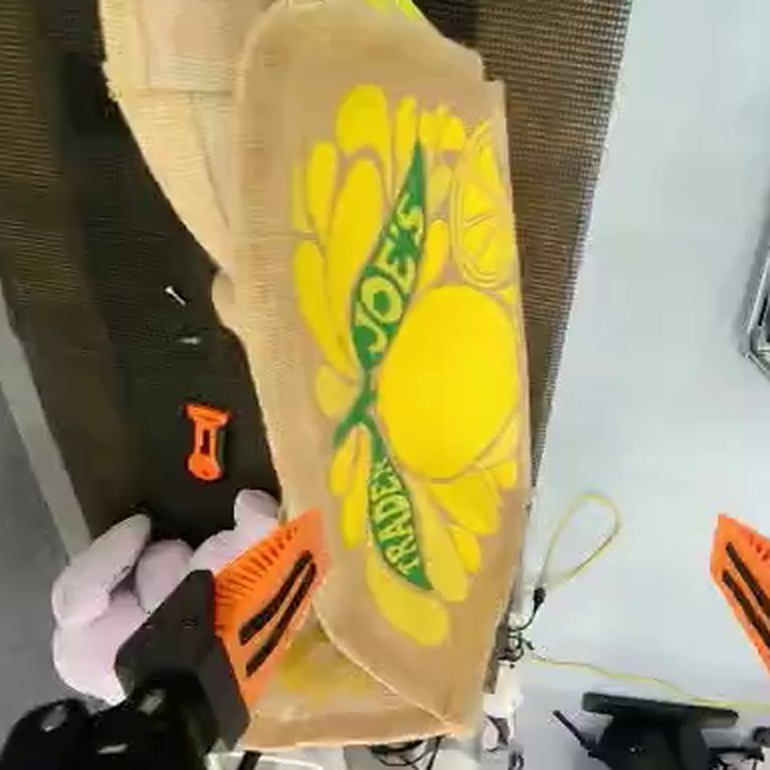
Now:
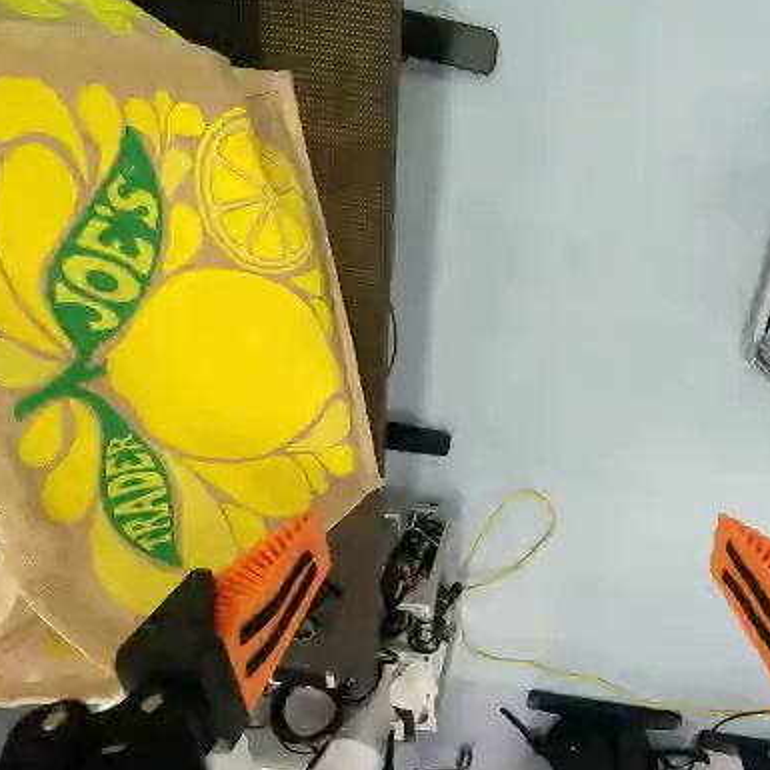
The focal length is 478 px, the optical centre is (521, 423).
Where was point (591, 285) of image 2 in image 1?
[669, 286]
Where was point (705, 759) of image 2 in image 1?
[760, 756]
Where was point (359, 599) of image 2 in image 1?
hidden
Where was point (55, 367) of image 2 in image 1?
[354, 392]
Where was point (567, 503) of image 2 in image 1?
[633, 505]
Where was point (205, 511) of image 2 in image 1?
[437, 531]
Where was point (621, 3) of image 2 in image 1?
[714, 4]
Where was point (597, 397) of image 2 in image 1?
[670, 398]
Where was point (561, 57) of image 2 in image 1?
[651, 59]
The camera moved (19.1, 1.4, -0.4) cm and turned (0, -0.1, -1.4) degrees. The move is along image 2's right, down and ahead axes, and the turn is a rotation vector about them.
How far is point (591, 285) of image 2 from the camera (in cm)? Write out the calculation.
Same point in image 1: (669, 286)
Lens distortion: small
Without the rotation = (669, 286) rotated by (0, 0.1, 1.4) degrees = (673, 290)
Parallax in x = 673 − 591 = 82 px
Pixels from centre = 673 − 521 = 152 px
Depth = (focal length × move right − pixels from centre × move ahead) / parallax = (478 × 19.1 − 152 × (-0.4)) / 82 = (9129.8 − (-60.8)) / 82 = 9190.6 / 82 = 112.1 cm
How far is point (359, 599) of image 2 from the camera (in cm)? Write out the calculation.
Same point in image 1: hidden, so can't triangulate
Depth ≈ 71.2 cm
